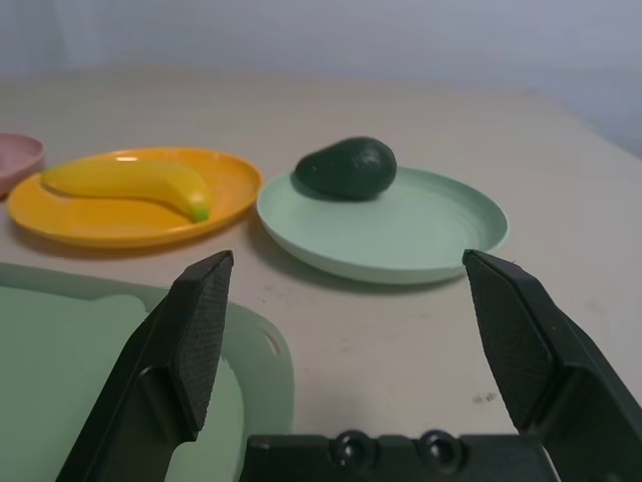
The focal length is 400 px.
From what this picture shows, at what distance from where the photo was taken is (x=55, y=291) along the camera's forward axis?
0.24 metres

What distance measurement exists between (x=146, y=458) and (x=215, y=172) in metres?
0.33

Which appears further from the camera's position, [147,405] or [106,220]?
[106,220]

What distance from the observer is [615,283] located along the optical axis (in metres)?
0.25

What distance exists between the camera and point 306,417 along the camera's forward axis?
17.1cm

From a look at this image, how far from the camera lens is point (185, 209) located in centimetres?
31.2

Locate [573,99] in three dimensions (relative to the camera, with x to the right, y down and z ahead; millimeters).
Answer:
(551, -301, 835)

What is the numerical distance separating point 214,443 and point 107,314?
0.11 meters

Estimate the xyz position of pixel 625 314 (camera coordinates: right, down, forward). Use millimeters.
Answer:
(177, 42, 224)

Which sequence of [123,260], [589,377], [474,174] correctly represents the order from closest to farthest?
[589,377]
[123,260]
[474,174]

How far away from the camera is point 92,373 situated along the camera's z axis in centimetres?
19.4

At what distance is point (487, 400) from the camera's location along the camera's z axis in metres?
0.18

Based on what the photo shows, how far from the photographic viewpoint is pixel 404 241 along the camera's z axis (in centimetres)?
29.0

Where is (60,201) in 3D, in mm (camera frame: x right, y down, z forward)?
(-208, -32, 319)

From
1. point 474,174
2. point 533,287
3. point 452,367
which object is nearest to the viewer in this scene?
point 533,287

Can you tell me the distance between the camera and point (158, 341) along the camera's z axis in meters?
0.08

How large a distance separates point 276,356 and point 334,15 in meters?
0.80

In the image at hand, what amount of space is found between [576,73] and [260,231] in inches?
33.48

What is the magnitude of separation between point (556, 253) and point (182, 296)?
0.904ft

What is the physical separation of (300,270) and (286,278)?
12 millimetres

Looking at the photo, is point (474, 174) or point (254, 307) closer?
point (254, 307)

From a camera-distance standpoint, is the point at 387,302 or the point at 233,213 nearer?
the point at 387,302

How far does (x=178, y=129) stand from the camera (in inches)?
20.25
